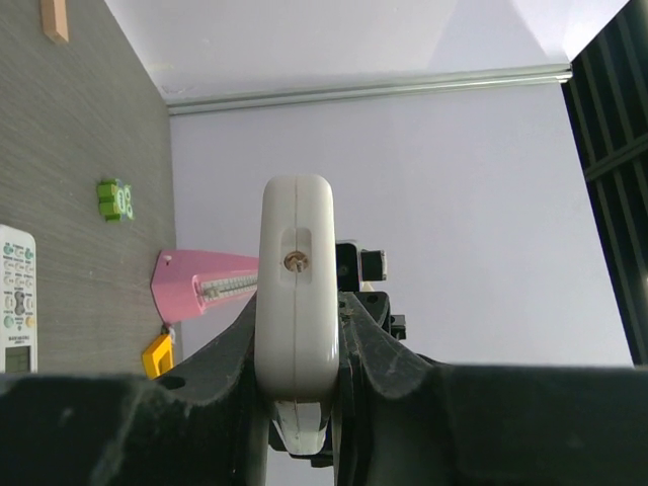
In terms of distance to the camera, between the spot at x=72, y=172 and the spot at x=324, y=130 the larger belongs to the spot at x=324, y=130.
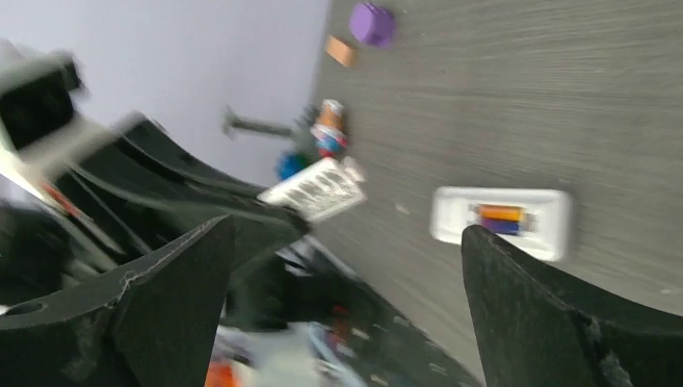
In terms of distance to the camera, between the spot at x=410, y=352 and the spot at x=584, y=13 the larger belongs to the spot at x=410, y=352.
